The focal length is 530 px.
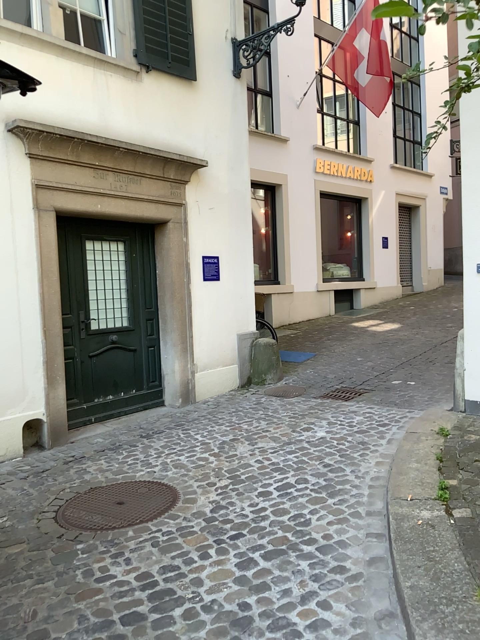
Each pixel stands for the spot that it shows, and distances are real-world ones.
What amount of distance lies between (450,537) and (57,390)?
3261mm

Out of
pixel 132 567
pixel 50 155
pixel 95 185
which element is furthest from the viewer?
pixel 95 185

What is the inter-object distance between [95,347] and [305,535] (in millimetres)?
2908

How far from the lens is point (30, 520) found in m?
3.08

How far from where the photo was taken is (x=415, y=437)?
12.7 ft

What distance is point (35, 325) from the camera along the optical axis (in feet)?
14.1

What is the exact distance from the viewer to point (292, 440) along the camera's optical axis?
4.17m

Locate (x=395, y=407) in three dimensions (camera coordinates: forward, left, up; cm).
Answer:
(477, -138, -80)

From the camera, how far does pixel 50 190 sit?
175 inches

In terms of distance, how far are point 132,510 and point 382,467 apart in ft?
5.22

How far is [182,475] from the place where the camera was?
12.0 feet

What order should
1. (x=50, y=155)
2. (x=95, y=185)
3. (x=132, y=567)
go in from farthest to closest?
(x=95, y=185) → (x=50, y=155) → (x=132, y=567)

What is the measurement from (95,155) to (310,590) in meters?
3.91

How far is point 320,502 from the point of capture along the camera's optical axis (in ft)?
9.97

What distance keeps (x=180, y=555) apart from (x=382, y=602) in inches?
37.8

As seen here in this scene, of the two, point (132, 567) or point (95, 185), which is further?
point (95, 185)

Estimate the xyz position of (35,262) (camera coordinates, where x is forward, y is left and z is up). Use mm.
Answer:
(4285, 1656, 447)

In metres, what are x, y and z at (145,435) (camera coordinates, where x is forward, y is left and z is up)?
(4.61, 0.83, -1.01)

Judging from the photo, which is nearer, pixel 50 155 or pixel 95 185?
pixel 50 155

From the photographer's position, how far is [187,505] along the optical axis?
3.15 meters

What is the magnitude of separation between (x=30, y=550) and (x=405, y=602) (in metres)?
1.85

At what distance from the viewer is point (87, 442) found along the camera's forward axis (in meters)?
4.48
